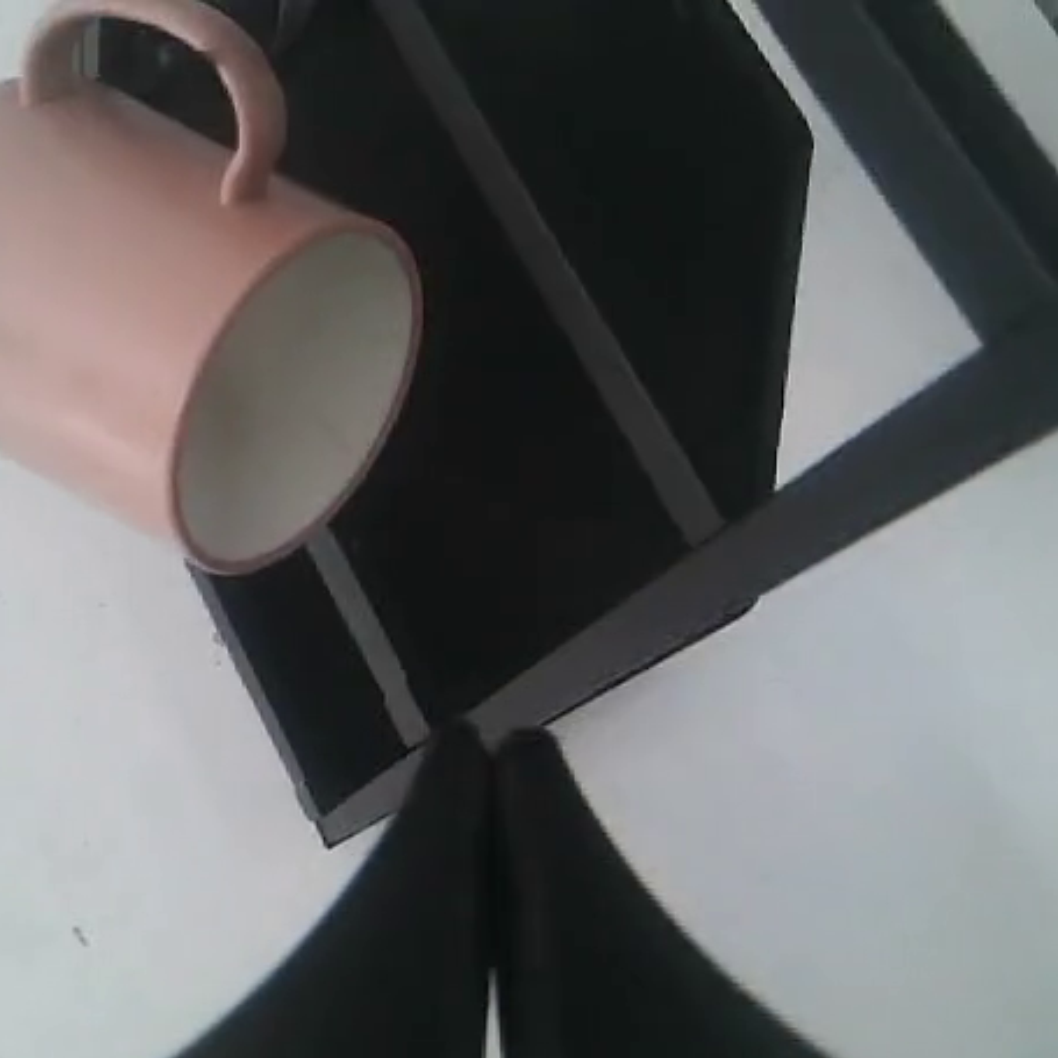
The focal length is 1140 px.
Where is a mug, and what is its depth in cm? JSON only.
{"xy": [105, 291], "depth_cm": 21.2}
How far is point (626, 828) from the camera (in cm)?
46.4
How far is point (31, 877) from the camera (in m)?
0.402
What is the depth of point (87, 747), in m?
0.425
